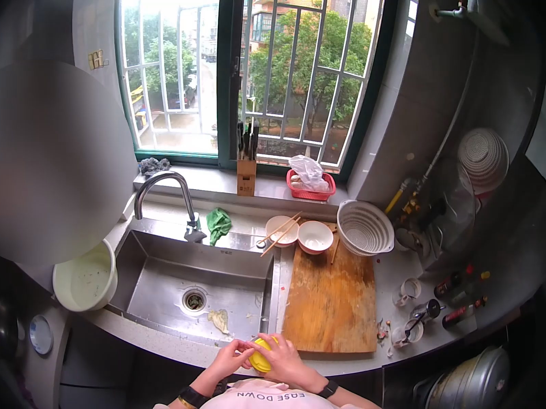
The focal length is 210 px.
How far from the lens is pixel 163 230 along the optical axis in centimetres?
75.5

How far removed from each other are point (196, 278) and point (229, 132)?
25.97 inches

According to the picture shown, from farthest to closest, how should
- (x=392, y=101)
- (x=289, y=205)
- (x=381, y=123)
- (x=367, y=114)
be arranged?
(x=289, y=205), (x=367, y=114), (x=381, y=123), (x=392, y=101)

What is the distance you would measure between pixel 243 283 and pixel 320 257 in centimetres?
37.5

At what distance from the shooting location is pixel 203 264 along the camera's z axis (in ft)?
3.013

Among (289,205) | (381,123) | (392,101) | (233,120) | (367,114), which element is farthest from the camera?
(289,205)

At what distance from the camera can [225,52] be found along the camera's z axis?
551mm

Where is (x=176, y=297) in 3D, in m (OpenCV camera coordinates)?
(-0.422, 0.418, 0.791)

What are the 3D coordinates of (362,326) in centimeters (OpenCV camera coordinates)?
(29.5, 39.7, 55.6)

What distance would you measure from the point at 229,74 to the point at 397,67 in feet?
1.881

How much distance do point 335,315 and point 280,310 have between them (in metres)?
0.181

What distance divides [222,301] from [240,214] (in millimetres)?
395

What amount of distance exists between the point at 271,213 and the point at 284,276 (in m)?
0.279

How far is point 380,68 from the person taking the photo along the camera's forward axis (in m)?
0.559

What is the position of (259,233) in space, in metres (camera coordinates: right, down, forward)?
(-0.051, 0.114, 0.829)

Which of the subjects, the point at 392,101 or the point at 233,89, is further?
the point at 233,89

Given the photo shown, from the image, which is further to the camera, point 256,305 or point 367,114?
point 256,305

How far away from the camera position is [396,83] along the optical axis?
503 millimetres

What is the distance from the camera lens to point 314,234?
0.729 m

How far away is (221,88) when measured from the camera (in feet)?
2.128

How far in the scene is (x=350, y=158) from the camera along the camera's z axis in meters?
0.838

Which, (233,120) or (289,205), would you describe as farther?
(289,205)

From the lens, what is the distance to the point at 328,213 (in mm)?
840
